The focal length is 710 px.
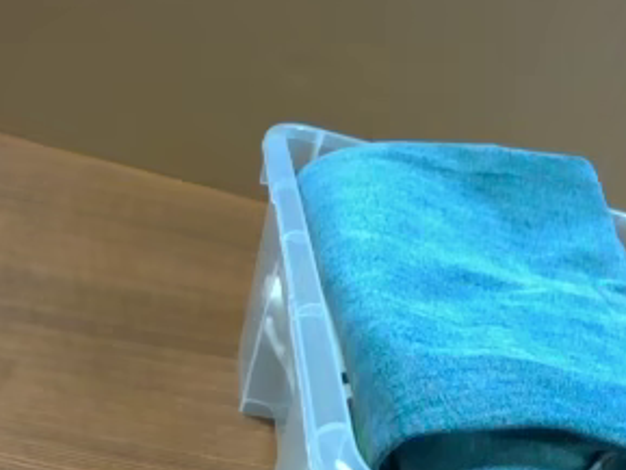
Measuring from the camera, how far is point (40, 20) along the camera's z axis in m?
0.55

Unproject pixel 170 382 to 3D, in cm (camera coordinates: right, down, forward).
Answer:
(-7.8, 8.0, 37.8)

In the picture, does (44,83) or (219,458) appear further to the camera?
(44,83)

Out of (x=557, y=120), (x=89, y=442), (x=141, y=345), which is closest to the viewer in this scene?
(x=89, y=442)

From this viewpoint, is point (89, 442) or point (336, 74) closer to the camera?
point (89, 442)

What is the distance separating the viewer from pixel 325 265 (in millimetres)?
290

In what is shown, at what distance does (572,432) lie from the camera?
0.20 meters

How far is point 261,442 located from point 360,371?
0.456ft

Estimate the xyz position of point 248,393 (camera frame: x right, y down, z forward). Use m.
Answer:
(-0.035, 0.085, 0.370)

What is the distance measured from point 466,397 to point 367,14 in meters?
0.41

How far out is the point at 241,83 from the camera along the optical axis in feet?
1.89

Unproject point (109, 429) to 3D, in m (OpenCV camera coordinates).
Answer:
(-0.098, 0.094, 0.332)

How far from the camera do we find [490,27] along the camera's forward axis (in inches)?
22.30

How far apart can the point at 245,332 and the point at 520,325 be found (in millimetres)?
177

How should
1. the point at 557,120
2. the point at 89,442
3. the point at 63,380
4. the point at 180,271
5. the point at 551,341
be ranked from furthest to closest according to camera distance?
the point at 557,120 → the point at 180,271 → the point at 63,380 → the point at 89,442 → the point at 551,341

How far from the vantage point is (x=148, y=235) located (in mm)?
512

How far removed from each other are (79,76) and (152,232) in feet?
0.49

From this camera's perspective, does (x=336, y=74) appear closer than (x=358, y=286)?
No

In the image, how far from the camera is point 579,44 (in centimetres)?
57.4

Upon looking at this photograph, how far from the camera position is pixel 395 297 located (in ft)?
0.88

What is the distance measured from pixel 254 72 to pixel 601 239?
316 mm

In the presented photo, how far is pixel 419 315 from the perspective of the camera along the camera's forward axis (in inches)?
10.22
